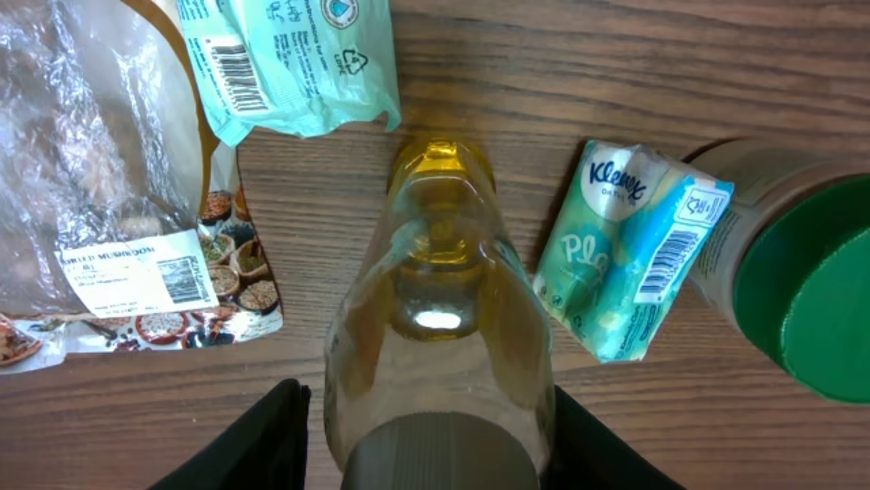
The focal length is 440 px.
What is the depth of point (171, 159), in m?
0.169
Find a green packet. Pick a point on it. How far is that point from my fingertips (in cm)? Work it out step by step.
Where the fingertips would meet: at (430, 405), depth ≈ 9.5 cm
Green packet: at (291, 56), depth ≈ 15.1 cm
Ahead = object depth - fingertip depth = 15.1 - 9.5 = 5.6 cm
Right of the fingertips ≈ -4.8 cm
Down from the fingertips ≈ -9.9 cm
Straight-line distance = √(ahead² + right² + down²) = √(5.6² + (-4.8)² + (-9.9)²) = 12.3 cm
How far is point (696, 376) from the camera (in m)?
0.236
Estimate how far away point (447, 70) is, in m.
0.175
